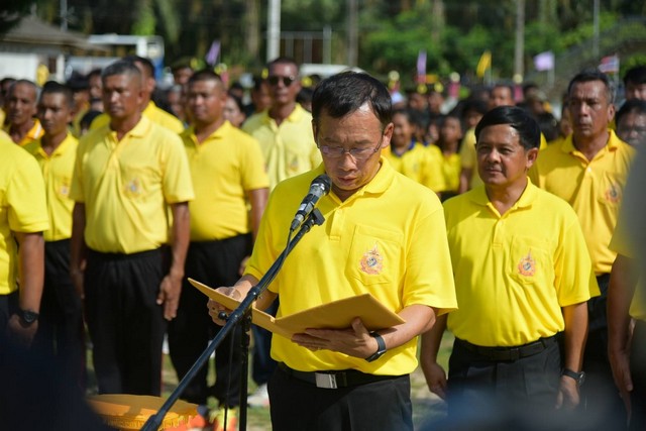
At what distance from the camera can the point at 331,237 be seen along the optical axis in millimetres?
6900

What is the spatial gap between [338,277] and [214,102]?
624 centimetres

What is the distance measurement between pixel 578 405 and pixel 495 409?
60 centimetres

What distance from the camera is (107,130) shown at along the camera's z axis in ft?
38.4

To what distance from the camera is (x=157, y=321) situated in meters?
11.7

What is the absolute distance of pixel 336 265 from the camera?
22.5 ft

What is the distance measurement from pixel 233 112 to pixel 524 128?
8606 mm

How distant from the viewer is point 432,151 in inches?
792

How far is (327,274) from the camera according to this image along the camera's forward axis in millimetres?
6867

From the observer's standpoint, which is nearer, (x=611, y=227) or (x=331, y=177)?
(x=331, y=177)

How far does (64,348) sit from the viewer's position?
13313mm

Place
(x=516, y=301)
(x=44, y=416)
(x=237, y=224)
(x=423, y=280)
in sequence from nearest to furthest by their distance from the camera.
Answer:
(x=44, y=416)
(x=423, y=280)
(x=516, y=301)
(x=237, y=224)

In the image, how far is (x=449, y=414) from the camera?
29.6ft

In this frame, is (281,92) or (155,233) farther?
(281,92)

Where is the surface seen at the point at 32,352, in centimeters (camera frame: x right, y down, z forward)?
(-61, 29, 392)

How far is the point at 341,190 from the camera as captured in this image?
7.01 m

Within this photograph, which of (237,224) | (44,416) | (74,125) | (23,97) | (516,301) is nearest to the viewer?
(44,416)

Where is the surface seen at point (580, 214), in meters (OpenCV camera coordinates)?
(1.46, -0.01, 10.54)

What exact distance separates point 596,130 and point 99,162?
9.97ft

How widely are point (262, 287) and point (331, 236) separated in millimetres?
861

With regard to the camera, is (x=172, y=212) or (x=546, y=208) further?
(x=172, y=212)

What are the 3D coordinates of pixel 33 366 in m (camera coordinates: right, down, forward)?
(-0.59, 0.31, 3.80)

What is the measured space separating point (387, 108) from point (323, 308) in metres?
1.08
